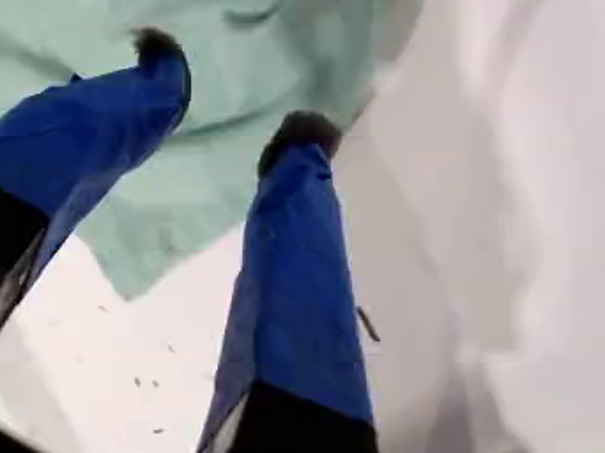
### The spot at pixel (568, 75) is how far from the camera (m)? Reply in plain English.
Somewhere near 0.275 metres.

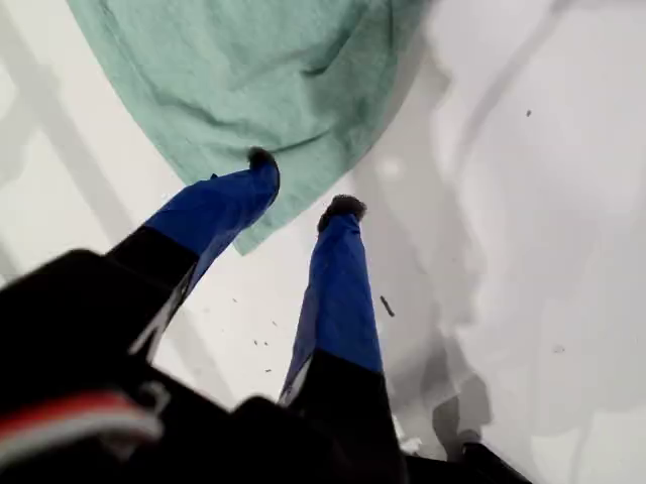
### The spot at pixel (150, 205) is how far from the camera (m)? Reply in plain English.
Somewhere near 0.363 metres.

